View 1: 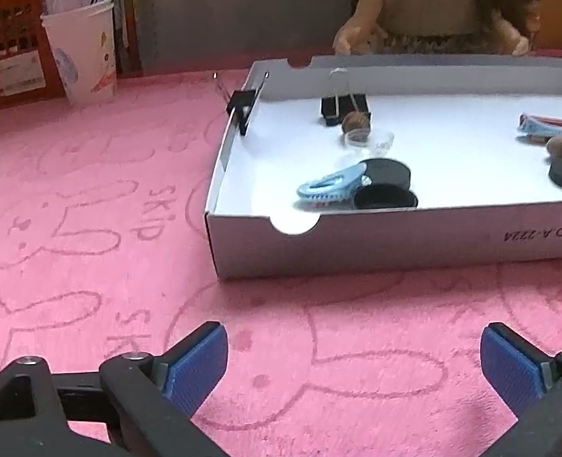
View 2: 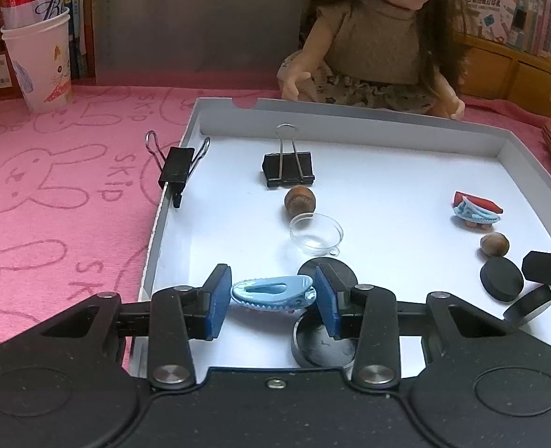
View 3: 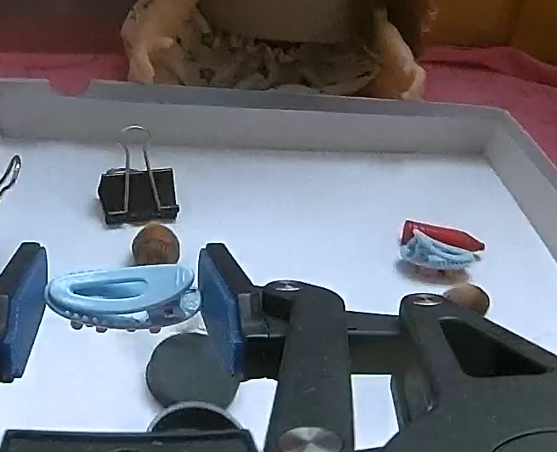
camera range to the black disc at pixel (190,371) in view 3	0.221 m
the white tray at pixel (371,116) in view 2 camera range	0.274 m
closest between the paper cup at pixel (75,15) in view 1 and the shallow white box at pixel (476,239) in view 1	the shallow white box
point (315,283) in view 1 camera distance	0.215 m
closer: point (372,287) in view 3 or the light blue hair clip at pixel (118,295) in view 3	the light blue hair clip at pixel (118,295) in view 3
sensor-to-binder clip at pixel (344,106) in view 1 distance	0.347 m
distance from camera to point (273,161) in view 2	0.239 m
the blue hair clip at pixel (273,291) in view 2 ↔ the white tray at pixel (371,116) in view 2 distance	0.184 m
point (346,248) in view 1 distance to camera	0.208 m
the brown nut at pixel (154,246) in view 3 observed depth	0.252 m
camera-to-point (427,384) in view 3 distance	0.083 m
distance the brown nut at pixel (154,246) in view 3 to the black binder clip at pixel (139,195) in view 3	0.036 m
